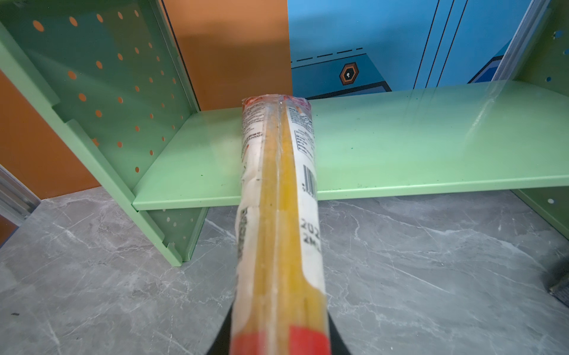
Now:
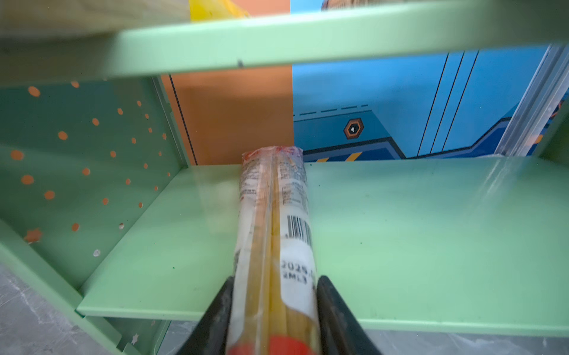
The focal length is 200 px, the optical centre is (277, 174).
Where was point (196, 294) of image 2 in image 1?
[223, 188]
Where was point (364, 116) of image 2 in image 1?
[359, 60]
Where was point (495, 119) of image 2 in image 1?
[487, 58]
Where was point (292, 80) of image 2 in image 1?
[288, 24]
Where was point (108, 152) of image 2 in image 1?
[133, 86]
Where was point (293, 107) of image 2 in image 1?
[290, 53]
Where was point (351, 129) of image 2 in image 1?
[347, 74]
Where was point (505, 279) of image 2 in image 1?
[462, 159]
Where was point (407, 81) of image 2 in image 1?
[401, 20]
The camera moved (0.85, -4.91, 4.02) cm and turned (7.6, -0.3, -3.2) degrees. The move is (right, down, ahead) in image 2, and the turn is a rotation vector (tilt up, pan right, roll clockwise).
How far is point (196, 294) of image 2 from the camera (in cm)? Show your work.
In image 1: (223, 188)
Lens distortion: small, but non-square pixels can throw off triangulation
Depth ≈ 14.9 cm
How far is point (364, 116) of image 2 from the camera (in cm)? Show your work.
In image 1: (359, 60)
Lens distortion: small, but non-square pixels can throw off triangulation
Depth ≈ 42.7 cm
